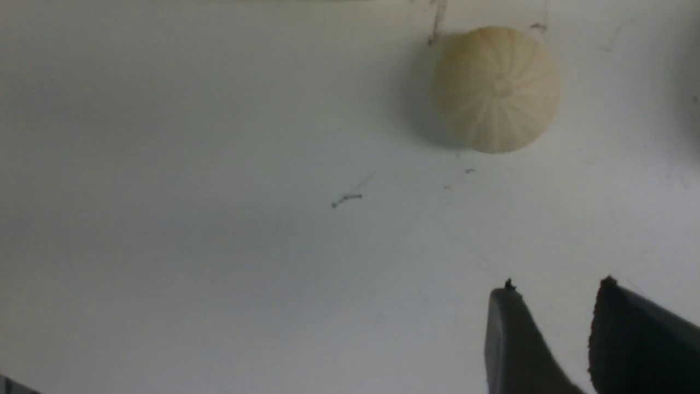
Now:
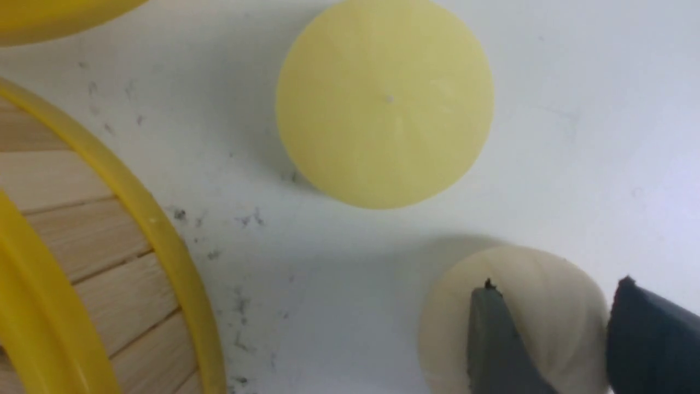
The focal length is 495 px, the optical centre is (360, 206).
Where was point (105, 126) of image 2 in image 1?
out of view
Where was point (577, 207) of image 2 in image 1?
out of view
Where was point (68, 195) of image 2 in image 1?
out of view
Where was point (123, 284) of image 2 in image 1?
out of view
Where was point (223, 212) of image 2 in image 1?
out of view
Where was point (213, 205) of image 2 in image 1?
out of view
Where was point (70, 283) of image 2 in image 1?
out of view
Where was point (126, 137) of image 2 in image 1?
out of view
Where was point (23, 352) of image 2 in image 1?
out of view
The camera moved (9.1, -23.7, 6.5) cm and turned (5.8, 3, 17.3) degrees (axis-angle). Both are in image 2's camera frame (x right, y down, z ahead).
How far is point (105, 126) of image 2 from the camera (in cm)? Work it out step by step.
Same point in image 1: out of view, so can't triangulate
Depth ≈ 15.3 cm
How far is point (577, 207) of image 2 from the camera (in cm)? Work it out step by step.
Same point in image 1: out of view, so can't triangulate
Depth ≈ 14.1 cm
